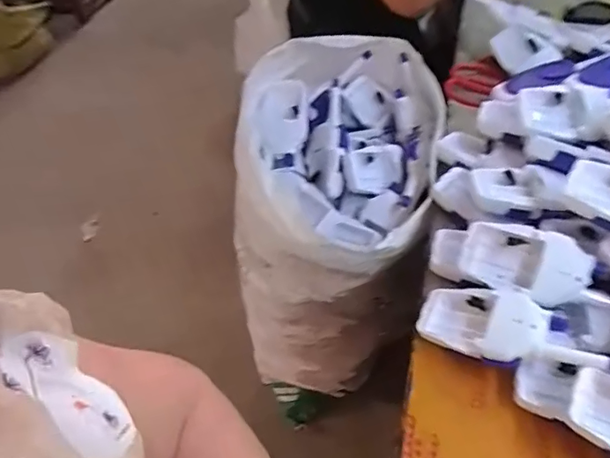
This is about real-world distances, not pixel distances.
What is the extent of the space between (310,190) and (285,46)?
8.53 inches

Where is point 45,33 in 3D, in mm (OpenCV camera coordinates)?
(-967, -735, 2108)

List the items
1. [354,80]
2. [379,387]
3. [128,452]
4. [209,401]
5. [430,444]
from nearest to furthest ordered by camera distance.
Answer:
[128,452]
[209,401]
[430,444]
[354,80]
[379,387]

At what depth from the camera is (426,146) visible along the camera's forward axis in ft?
2.092

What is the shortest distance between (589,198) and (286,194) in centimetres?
33.1

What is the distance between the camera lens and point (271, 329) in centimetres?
90.8

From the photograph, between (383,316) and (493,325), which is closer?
(493,325)

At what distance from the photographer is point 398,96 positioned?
72.3 centimetres

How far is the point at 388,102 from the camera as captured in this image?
2.563 ft

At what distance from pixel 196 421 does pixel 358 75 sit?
54.8 cm

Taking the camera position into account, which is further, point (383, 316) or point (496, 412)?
point (383, 316)

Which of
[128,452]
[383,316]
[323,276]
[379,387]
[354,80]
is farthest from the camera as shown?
[379,387]

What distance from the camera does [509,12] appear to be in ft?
2.430

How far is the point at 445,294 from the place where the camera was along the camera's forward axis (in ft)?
1.542

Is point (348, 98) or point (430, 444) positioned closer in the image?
point (430, 444)

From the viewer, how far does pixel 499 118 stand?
600mm

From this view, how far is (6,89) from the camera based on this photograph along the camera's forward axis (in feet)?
7.054

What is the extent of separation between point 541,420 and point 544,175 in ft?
0.816

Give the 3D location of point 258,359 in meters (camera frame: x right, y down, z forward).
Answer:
(-0.087, 0.263, 1.041)

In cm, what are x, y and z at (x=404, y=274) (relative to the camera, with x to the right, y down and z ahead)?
(14.3, 6.5, 71.2)

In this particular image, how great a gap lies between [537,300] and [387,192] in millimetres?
256

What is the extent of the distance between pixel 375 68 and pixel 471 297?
40.6 cm

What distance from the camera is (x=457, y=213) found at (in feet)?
1.831
